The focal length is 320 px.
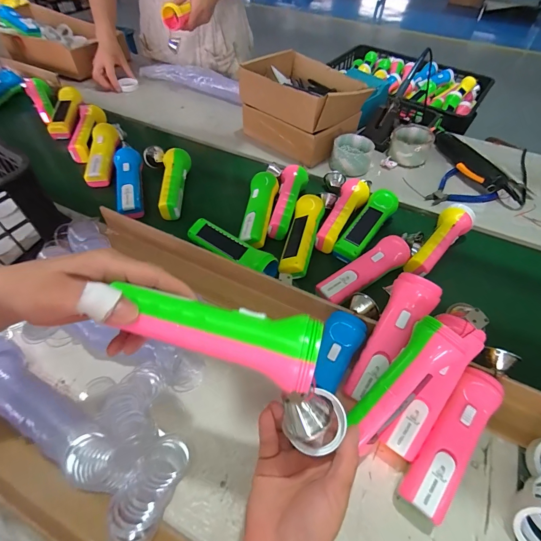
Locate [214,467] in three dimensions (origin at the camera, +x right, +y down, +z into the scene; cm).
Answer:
(-6.1, 21.4, 34.7)

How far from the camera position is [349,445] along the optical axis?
0.26m

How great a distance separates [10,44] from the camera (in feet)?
3.06

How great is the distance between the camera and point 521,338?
0.45 m

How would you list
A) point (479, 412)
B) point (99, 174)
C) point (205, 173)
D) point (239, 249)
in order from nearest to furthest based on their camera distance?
point (479, 412)
point (239, 249)
point (99, 174)
point (205, 173)

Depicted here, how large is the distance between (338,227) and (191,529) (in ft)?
1.40

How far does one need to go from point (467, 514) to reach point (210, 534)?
0.26 meters

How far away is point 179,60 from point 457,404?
118.4 centimetres

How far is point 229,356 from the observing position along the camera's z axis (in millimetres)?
215

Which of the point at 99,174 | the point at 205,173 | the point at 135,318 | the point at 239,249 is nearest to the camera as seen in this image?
the point at 135,318

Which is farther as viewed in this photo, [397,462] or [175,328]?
[397,462]

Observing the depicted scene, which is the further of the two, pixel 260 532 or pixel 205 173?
pixel 205 173

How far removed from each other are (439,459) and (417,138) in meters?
0.64

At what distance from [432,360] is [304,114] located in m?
0.49

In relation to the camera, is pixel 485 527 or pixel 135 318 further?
pixel 485 527

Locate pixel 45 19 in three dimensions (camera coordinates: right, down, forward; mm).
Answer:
(-731, -816, 1039)

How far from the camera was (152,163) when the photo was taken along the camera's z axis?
2.175 ft

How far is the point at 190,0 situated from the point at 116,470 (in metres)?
1.01

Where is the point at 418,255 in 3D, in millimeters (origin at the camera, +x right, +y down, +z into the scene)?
(227, -22, 491)

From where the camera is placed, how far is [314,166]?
2.258ft

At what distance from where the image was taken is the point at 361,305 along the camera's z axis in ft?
1.40

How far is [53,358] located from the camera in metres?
0.41

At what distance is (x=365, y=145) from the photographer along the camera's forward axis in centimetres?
68.3
